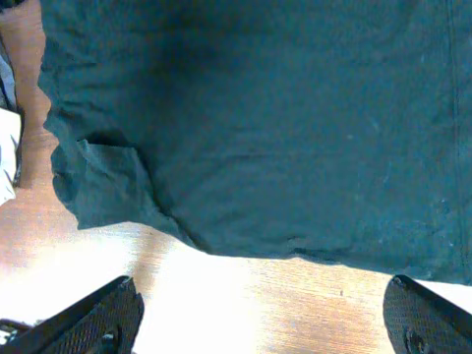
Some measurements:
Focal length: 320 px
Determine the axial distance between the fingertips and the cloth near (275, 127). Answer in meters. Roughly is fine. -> 0.26
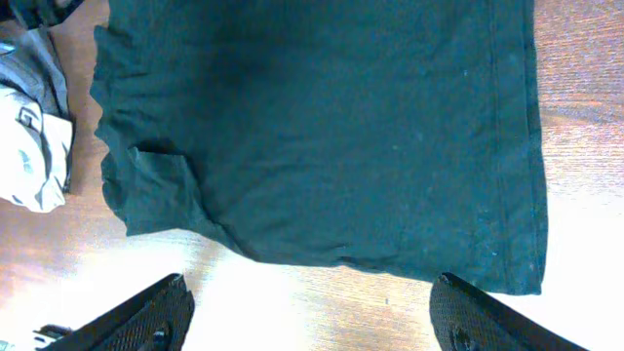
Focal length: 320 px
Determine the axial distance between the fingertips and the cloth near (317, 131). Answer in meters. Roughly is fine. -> 0.26
